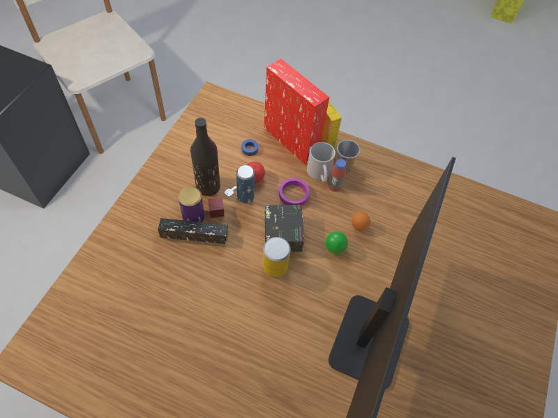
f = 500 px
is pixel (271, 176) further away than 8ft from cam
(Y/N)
N.
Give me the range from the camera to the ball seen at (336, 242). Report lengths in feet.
Around 4.6ft.
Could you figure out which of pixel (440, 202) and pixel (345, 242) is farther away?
Pixel (345, 242).
